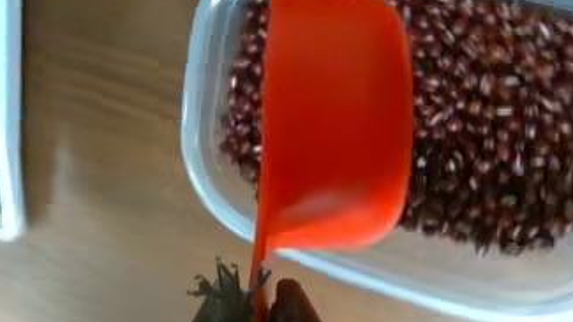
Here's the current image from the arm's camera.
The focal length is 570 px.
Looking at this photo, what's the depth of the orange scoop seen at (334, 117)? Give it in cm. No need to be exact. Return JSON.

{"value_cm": 10}

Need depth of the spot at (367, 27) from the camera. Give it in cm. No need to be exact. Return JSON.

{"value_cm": 11}

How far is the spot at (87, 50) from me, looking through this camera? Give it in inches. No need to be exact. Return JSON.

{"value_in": 12}

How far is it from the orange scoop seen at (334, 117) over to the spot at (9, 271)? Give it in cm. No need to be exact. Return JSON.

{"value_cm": 35}

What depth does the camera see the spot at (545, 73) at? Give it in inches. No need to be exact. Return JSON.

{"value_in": 8}

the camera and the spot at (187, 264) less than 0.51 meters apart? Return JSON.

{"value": true}

